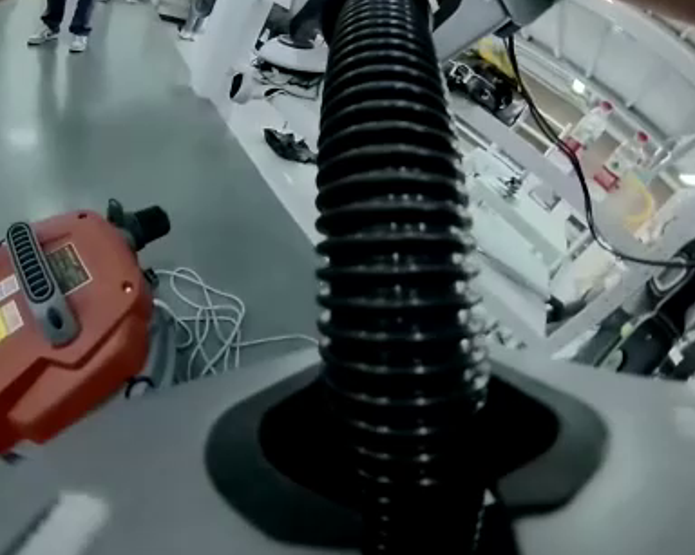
Compare the depth of point (592, 389) and point (232, 163). Which is farther? Point (232, 163).
Tell me the distance from the camera to point (583, 131). 46.8 centimeters.
Of point (543, 261) and point (207, 241), which has the smaller depth? Point (207, 241).
What's the camera's distance to point (172, 55)? 155.7 centimeters.
From where this photo was taken, how far away is point (279, 178)? 143.3 centimeters.
Work out how far point (583, 131) is from point (207, 241). 116.5 centimeters.
